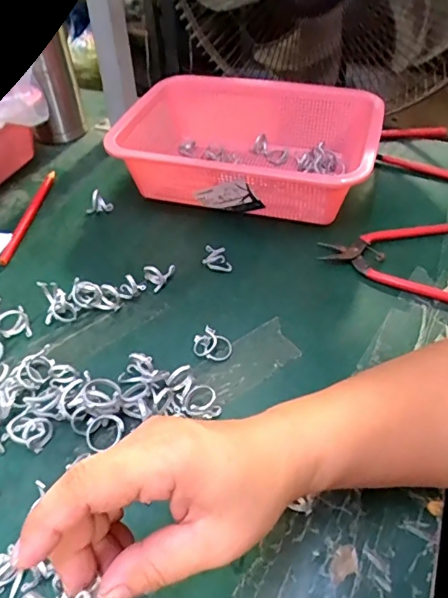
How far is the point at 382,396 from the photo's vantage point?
268 mm

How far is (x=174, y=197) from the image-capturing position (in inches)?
19.81

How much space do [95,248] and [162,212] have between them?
85mm

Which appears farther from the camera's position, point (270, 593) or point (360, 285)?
point (360, 285)

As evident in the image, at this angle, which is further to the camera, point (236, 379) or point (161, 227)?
point (161, 227)

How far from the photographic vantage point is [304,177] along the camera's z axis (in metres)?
0.426

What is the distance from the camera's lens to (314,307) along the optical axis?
0.411 m

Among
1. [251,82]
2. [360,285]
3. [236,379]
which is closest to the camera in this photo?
[236,379]

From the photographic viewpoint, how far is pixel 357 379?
0.948 ft

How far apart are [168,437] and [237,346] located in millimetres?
189

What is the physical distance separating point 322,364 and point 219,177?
0.671 ft

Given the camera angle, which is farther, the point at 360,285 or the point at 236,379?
the point at 360,285

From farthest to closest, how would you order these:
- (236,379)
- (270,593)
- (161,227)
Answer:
1. (161,227)
2. (236,379)
3. (270,593)

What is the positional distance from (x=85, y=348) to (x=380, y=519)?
0.811ft

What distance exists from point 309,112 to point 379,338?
0.299 m

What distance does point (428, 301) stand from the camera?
0.410m

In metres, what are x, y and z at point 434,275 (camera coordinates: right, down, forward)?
(0.192, -0.022, 0.435)

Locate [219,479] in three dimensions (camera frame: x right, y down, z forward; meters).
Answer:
(-0.002, 0.077, 0.203)

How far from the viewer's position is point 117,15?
20.92 inches

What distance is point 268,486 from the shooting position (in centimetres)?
21.5

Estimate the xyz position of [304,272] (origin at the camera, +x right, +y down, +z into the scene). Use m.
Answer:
(0.075, -0.025, 0.444)

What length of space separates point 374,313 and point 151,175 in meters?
0.257

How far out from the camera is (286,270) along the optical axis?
0.447 meters
